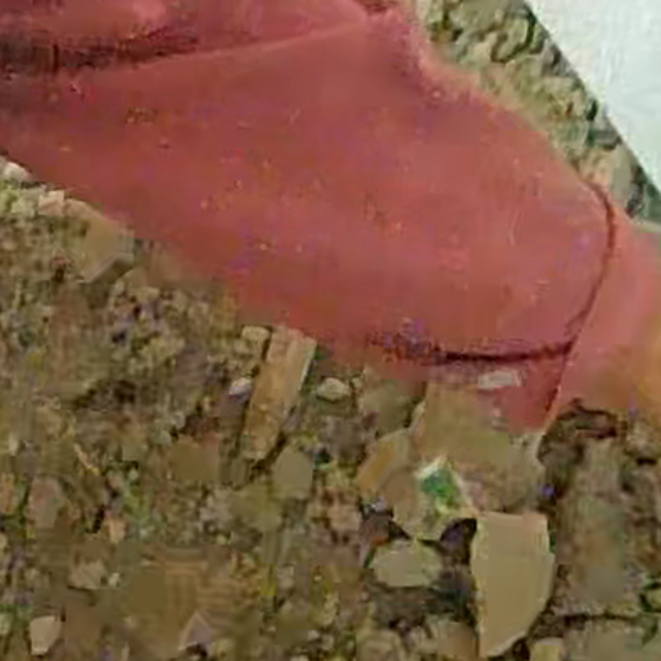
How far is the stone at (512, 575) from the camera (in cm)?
50.6
